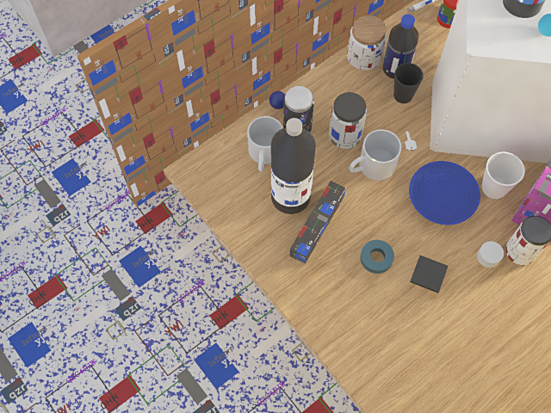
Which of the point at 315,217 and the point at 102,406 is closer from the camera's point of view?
the point at 315,217

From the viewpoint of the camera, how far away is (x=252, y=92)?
7.858 ft

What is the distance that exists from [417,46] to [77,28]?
1.29 metres

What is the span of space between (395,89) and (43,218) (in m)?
1.23

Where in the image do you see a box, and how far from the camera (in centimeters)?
(317, 222), 166.5 centimeters

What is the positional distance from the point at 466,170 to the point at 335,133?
11.99 inches

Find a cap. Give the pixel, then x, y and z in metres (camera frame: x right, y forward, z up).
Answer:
(490, 254), at (0.455, 1.654, -0.101)

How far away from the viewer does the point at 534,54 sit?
1454 millimetres

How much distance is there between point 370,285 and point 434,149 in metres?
0.36

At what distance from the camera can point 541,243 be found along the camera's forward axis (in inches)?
61.62

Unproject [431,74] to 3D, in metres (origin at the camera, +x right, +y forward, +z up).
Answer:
(0.376, 1.878, 0.318)

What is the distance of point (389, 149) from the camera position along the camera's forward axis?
1770 millimetres

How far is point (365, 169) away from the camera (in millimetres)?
1743

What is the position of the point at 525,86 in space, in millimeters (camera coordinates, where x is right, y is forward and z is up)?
(487, 1520, 234)

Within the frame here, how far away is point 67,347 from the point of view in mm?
2276

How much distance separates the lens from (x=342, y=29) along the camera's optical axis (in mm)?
2473

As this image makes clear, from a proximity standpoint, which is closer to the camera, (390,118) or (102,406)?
(390,118)

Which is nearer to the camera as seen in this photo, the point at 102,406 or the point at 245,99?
the point at 102,406

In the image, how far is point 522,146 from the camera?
5.662 feet
